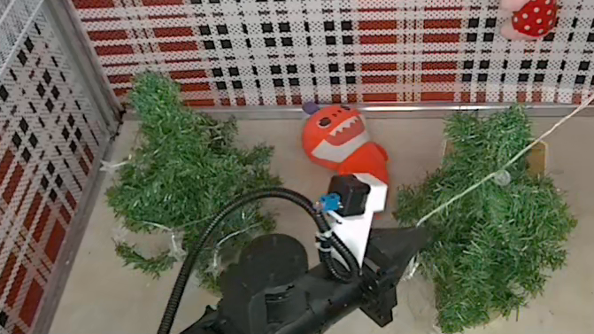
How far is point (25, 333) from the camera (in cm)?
100.0
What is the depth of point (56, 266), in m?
1.079
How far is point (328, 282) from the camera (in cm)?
60.3
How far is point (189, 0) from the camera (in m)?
1.093
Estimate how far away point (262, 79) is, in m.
1.245
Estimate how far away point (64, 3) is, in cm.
106.6
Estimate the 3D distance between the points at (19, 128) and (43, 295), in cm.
27.1
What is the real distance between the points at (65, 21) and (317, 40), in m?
0.419
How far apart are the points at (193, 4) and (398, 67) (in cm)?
38.5
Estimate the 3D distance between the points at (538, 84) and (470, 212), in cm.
57.5
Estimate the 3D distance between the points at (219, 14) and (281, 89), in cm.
20.2
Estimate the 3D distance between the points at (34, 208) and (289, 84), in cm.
49.0
